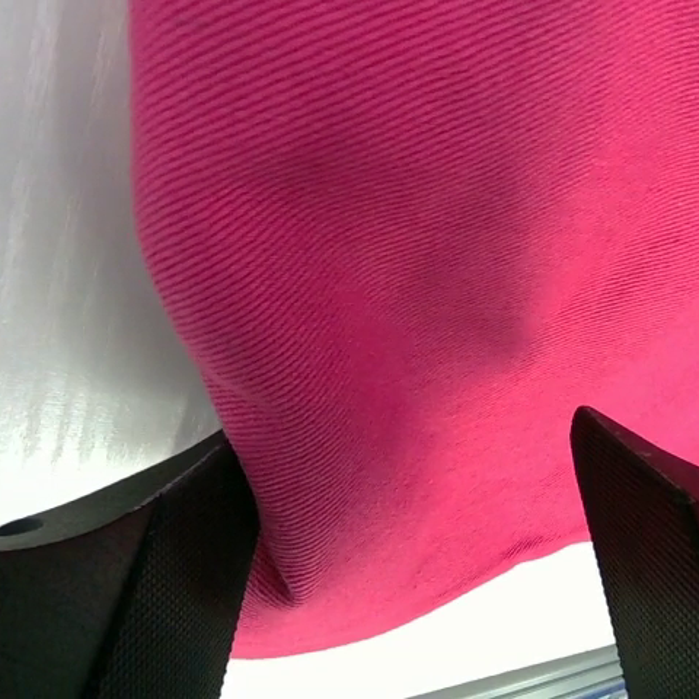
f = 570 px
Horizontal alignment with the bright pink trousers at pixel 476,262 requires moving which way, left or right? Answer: Right.
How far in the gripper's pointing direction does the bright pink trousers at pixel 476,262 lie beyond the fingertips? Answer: 1.3 cm.
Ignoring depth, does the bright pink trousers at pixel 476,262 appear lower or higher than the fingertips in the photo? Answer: Higher.
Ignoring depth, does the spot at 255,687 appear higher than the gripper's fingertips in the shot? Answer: No.
